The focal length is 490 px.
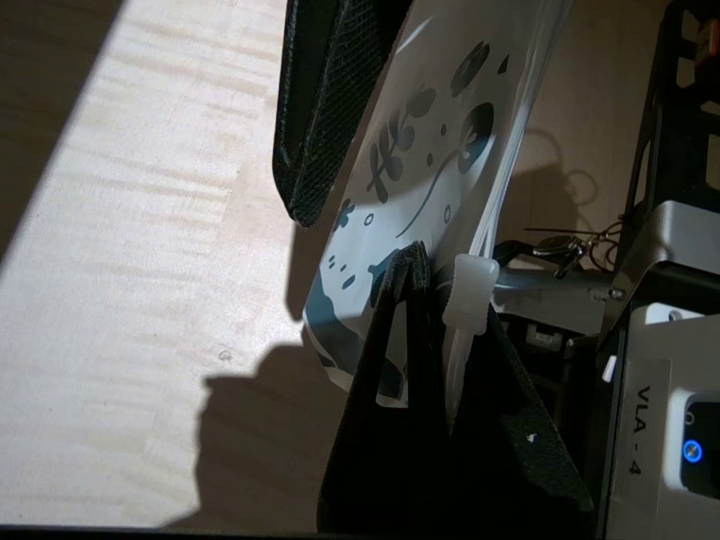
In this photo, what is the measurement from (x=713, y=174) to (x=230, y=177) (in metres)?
0.384

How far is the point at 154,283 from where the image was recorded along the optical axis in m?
0.215

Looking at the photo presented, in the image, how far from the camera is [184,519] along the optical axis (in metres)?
0.196

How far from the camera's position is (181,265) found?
21.8 centimetres

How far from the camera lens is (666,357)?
0.316 metres

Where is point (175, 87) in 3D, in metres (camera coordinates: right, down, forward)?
(-0.087, -0.086, 0.236)

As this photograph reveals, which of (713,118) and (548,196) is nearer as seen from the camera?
(713,118)

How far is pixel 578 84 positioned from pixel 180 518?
1330 millimetres

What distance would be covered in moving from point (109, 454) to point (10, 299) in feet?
0.248

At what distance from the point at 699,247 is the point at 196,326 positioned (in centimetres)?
36.3

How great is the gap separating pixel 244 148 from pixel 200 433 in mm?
129

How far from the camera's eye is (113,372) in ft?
0.671

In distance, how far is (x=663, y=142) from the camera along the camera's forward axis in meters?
0.391

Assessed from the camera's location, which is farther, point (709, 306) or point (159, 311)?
point (709, 306)

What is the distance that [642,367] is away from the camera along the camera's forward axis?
1.107 feet

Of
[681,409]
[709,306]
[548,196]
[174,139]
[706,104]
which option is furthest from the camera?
[548,196]

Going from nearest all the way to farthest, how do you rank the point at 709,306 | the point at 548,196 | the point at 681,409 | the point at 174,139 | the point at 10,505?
the point at 10,505, the point at 174,139, the point at 681,409, the point at 709,306, the point at 548,196

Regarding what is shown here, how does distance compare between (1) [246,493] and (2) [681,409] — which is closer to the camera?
(1) [246,493]

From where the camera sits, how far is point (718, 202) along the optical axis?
37.6 cm

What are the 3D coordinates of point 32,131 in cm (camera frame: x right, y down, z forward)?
(-14.4, -6.1, 22.2)

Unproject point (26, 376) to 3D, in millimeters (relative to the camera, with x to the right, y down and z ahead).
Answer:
(-133, 43, 200)

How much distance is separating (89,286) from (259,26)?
0.149 meters

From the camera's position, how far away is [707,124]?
1.301 ft
